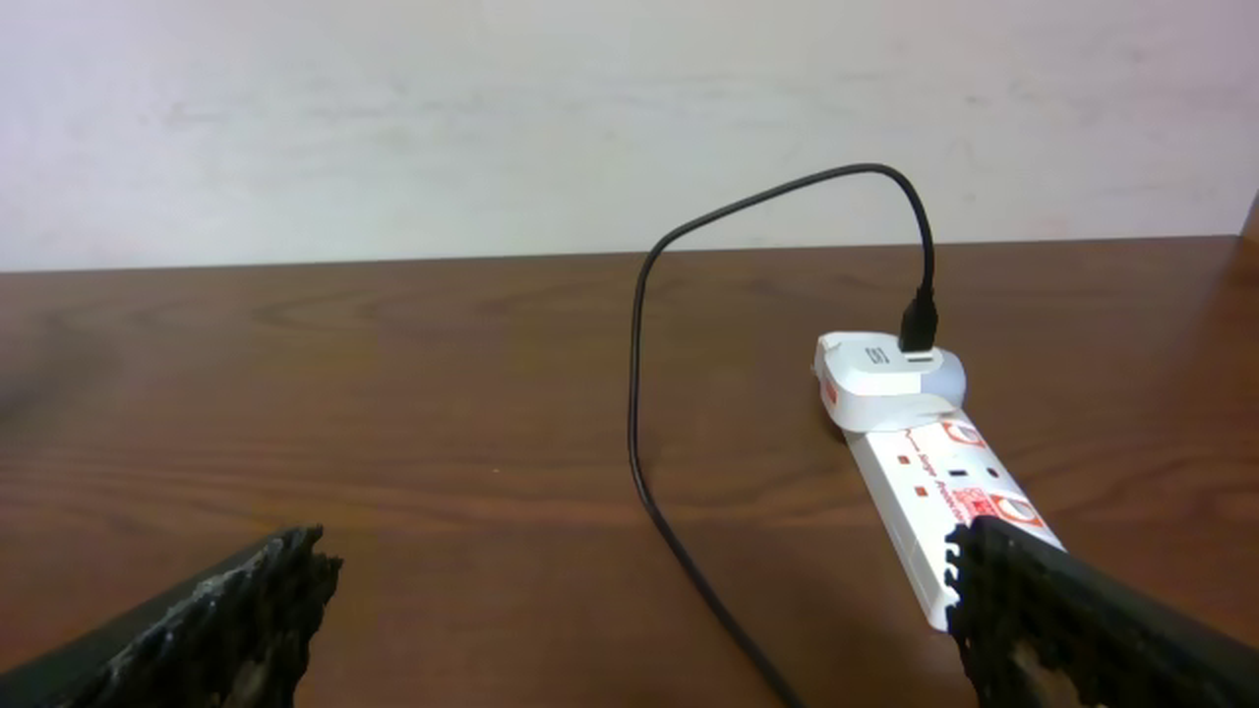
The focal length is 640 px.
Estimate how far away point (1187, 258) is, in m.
0.542
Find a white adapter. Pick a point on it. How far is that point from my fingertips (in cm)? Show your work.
Where the fingertips would meet: pixel (622, 585), depth ≈ 9.5 cm
White adapter: pixel (937, 478), depth ≈ 29.7 cm
Ahead = object depth - fingertip depth = 29.7 - 9.5 = 20.2 cm
Right of the fingertips ≈ 14.7 cm
Down from the fingertips ≈ 2.5 cm
Total distance = √(ahead² + right² + down²) = √(20.2² + 14.7² + 2.5²) = 25.1 cm
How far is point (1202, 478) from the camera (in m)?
0.325
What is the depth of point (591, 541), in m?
0.312
